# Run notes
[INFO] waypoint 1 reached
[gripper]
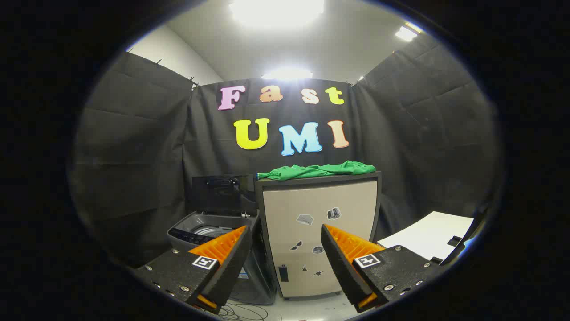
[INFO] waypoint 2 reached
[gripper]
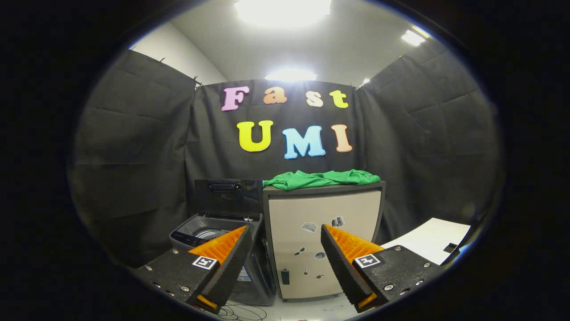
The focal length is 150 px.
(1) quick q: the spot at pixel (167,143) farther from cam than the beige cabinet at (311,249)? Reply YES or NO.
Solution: YES
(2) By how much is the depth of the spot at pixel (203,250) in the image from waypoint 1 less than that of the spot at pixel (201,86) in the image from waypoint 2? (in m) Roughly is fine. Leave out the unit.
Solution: 1.1
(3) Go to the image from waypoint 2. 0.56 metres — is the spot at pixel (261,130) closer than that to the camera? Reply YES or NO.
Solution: NO
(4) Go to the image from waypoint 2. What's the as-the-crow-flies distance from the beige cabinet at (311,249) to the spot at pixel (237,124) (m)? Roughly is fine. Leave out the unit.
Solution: 1.2
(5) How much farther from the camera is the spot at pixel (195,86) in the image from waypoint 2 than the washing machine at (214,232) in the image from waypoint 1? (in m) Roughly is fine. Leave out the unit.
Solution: 0.5
